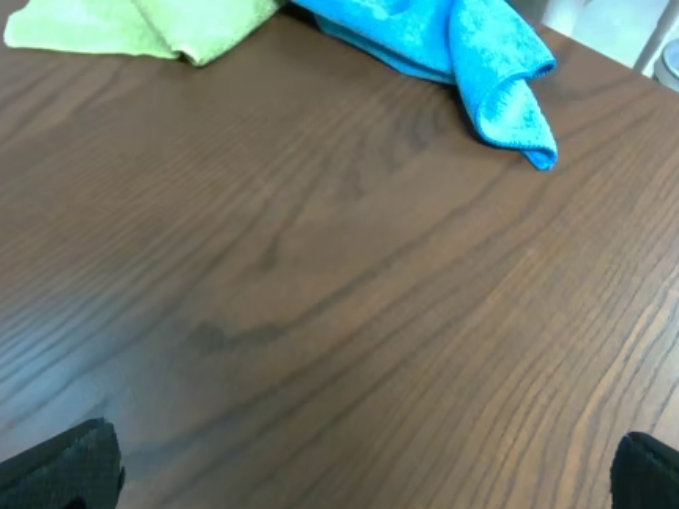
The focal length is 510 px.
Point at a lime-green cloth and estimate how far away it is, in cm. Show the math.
Position in the image: (159, 29)
Endpoints: (5, 32), (249, 32)
Span in pixels = 249 - 5 = 244 px
Real span ~ 17.5 cm
Depth = focal length * real span / span in pixels = 510 * 17.5 / 244 = 36.6 cm
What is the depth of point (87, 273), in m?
0.265
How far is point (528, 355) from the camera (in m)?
0.262
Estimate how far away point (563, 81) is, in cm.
40.3
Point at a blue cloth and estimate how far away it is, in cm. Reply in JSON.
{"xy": [465, 44], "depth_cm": 34.4}
